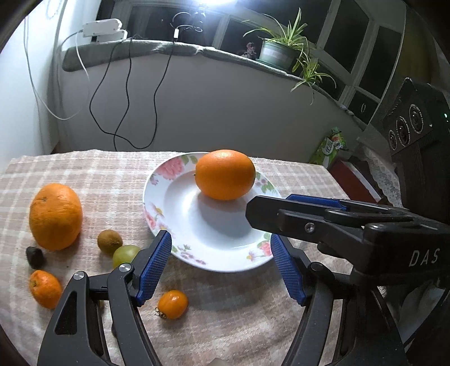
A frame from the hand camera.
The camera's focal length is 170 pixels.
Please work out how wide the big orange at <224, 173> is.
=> I'd put it at 7.2 cm.
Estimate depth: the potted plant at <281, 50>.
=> It's 45.8 cm away.
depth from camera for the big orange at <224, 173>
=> 19.5 cm, roughly.
